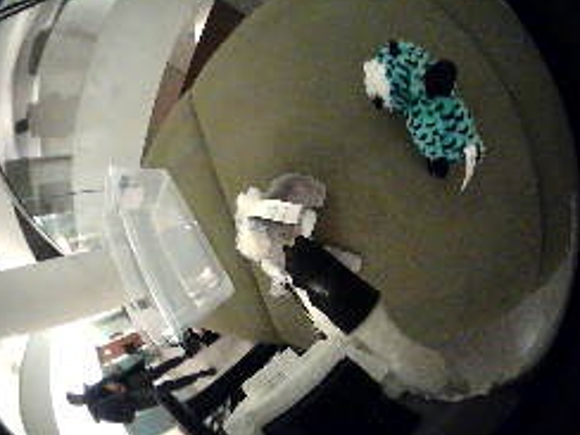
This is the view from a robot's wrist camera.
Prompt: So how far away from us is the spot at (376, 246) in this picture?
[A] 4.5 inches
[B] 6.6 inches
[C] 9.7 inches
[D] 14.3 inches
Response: [C]

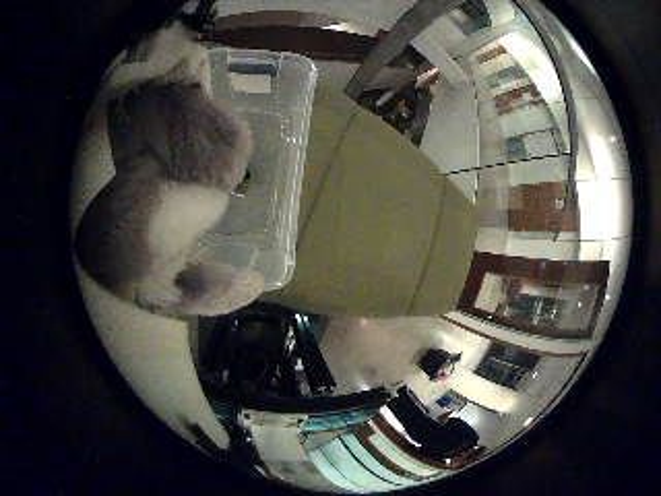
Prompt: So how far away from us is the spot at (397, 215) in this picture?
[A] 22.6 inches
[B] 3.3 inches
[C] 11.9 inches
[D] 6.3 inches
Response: [A]

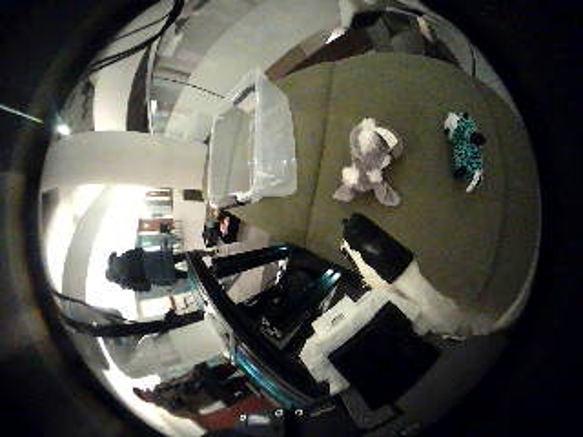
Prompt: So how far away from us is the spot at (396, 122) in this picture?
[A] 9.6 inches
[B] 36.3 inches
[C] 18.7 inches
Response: [A]

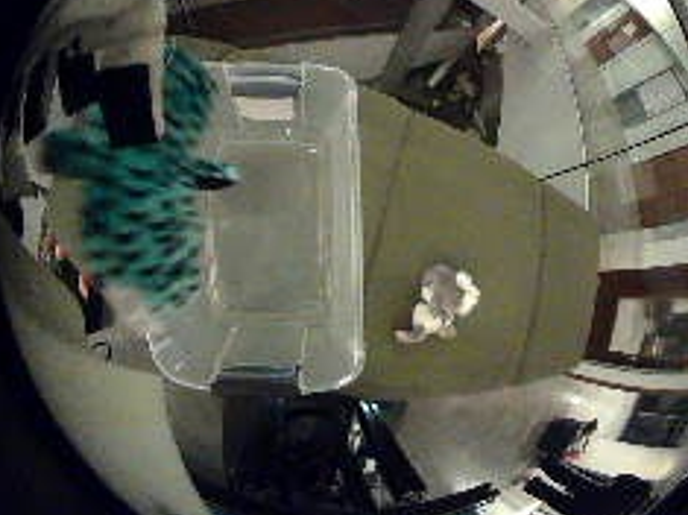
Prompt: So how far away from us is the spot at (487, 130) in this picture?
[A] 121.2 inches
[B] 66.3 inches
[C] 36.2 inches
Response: [A]

